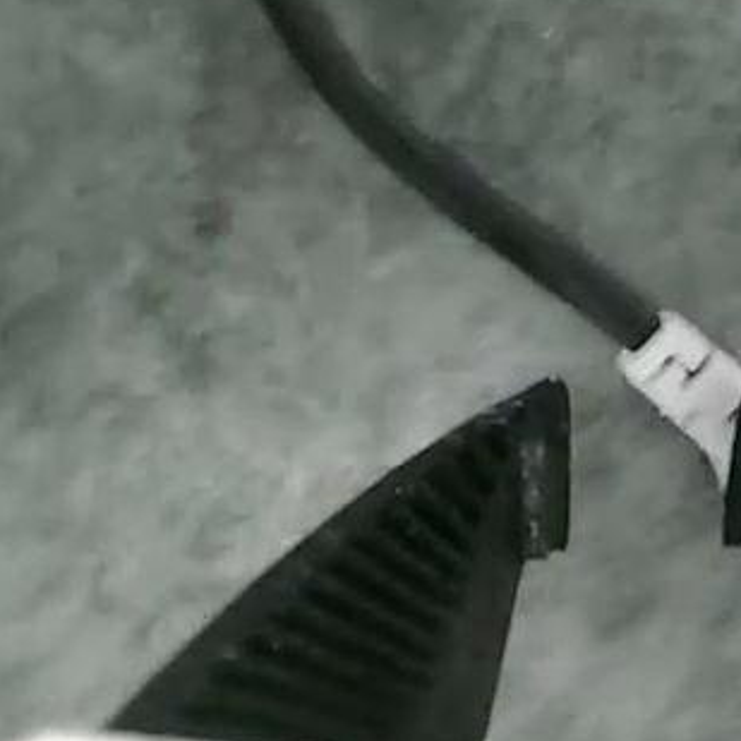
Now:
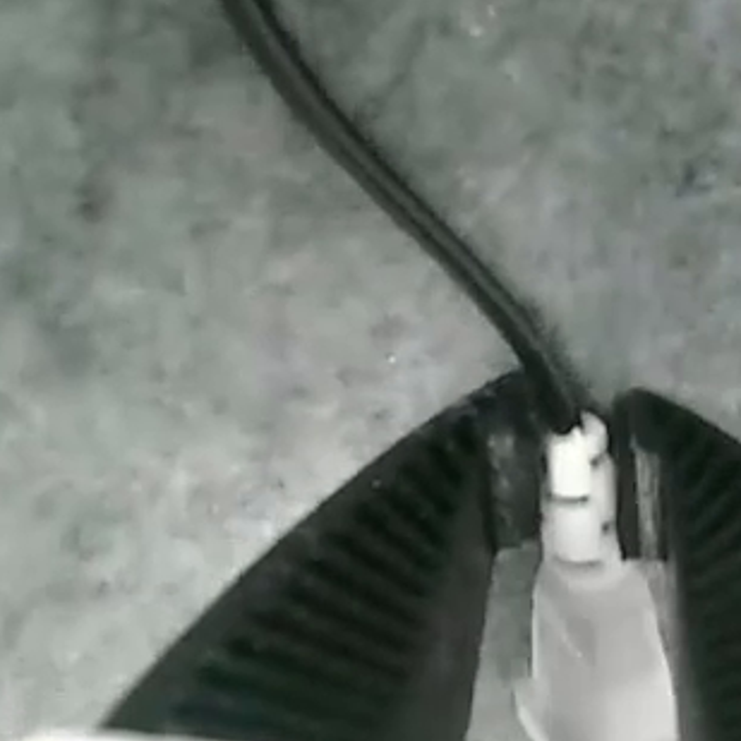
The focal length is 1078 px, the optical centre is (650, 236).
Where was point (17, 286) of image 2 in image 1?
[145, 304]
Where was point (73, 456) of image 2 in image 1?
[199, 462]
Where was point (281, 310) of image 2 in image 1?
[385, 305]
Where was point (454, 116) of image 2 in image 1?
[531, 111]
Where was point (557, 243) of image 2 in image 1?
[628, 221]
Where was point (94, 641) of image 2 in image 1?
hidden
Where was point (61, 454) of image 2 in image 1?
[188, 460]
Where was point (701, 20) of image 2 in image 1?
out of view
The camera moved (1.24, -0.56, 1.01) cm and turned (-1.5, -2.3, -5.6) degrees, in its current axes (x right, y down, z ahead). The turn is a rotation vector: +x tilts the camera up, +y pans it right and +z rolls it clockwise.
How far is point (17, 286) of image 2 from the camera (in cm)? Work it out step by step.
Match in image 1: (145, 304)
Lens distortion: small
Without the rotation = (145, 304) rotated by (1.5, 2.3, 5.6) degrees = (194, 228)
Shift in x = 194 - 17 = 177 px
Pixels from centre = 194 - 650 = -456 px
Depth = (focal length × move right - pixels from centre × move ahead) / shift = (1078 × 1.24 - (-456) × 1.01) / 177 = (1336.72 - (-460.56)) / 177 = 1797.28 / 177 = 10.2 cm
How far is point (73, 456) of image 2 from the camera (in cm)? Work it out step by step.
Match in image 1: (199, 462)
Lens distortion: small
Without the rotation = (199, 462) rotated by (1.5, 2.3, 5.6) degrees = (233, 387)
Shift in x = 233 - 73 = 160 px
Pixels from centre = 233 - 650 = -417 px
Depth = (focal length × move right - pixels from centre × move ahead) / shift = (1078 × 1.24 - (-417) × 1.01) / 160 = (1336.72 - (-421.17)) / 160 = 1757.89 / 160 = 11.0 cm
